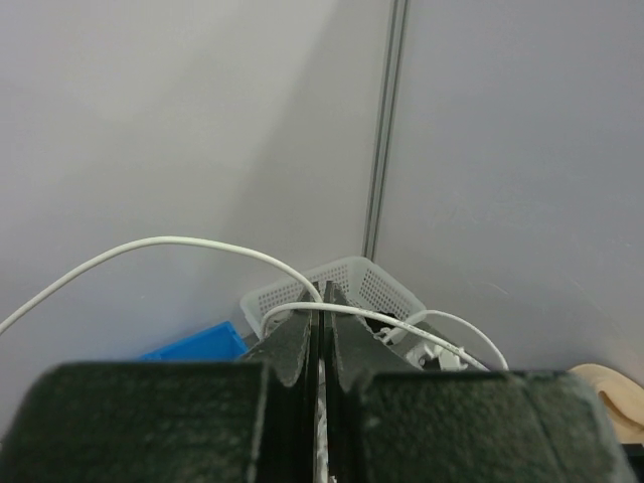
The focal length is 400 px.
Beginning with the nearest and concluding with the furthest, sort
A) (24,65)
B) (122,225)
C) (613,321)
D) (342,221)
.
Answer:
1. (24,65)
2. (122,225)
3. (613,321)
4. (342,221)

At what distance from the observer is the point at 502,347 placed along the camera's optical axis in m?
0.88

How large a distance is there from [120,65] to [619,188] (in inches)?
30.27

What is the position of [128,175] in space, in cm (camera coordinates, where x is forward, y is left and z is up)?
(61.0, 31.1, 10.5)

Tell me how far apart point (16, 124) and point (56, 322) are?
0.32m

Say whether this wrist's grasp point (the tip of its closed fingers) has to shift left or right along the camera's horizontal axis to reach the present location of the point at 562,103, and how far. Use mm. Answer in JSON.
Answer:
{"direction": "right", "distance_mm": 387}

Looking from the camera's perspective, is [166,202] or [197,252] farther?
[197,252]

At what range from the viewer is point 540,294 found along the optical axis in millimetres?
770

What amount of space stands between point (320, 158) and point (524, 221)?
42.9 centimetres

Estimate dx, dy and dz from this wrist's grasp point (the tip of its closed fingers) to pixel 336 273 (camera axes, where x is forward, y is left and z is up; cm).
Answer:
(84.8, -2.4, -5.7)

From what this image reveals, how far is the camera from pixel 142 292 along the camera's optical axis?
71.2 centimetres

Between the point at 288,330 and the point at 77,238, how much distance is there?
62.7cm

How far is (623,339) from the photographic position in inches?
26.75

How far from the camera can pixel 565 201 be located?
68.3 centimetres

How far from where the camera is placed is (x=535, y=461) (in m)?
0.03

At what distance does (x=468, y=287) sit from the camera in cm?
89.7

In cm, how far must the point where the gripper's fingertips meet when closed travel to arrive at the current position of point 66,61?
54.4

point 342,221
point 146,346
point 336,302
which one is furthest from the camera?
point 342,221

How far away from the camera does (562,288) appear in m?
0.73

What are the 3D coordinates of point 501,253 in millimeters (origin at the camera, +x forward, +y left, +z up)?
(808, -358, -21)

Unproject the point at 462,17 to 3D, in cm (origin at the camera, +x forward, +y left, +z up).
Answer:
(71.3, -24.6, 41.3)

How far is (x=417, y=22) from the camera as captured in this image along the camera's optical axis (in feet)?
2.57

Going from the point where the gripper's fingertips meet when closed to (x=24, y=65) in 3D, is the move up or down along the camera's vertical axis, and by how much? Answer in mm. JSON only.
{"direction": "up", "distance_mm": 234}

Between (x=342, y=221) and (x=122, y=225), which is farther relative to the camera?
(x=342, y=221)

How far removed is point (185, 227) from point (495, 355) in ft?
2.35

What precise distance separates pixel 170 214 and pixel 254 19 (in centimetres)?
35.2

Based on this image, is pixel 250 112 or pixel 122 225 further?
pixel 250 112
